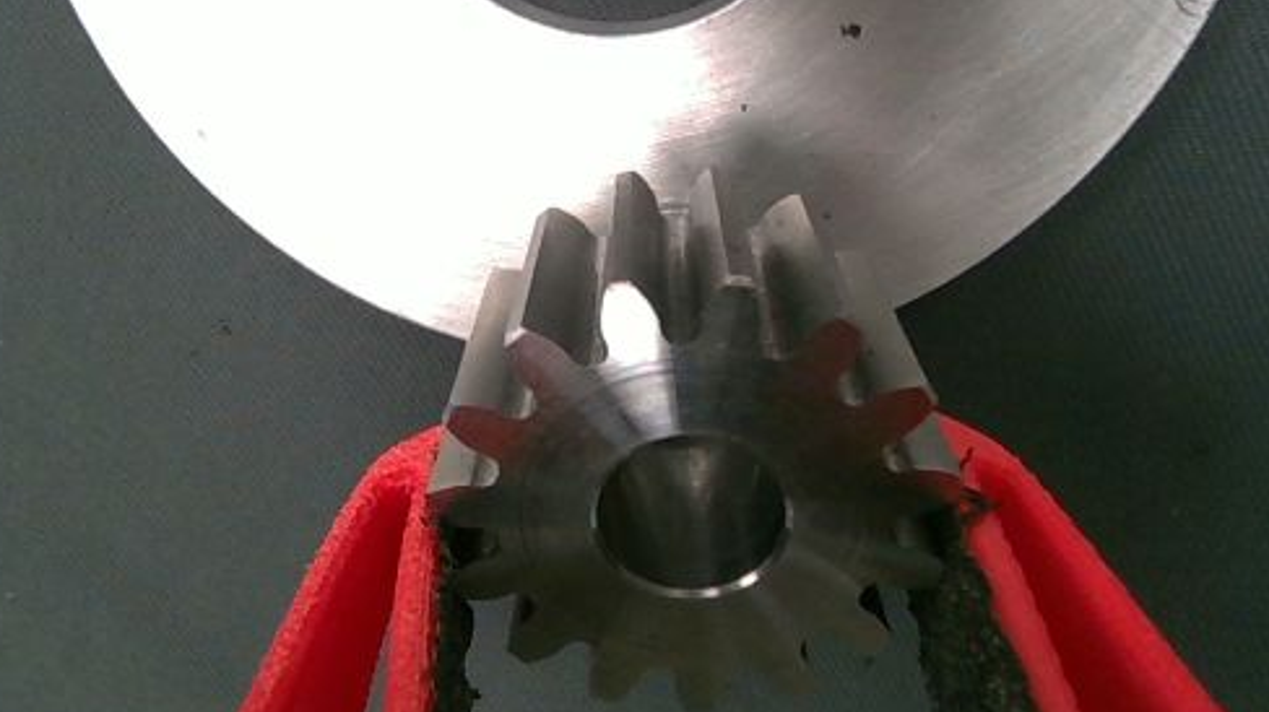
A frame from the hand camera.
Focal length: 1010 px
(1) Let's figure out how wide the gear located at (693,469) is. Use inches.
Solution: about 1.6 inches
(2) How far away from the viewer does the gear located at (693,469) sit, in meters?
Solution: about 0.081 meters
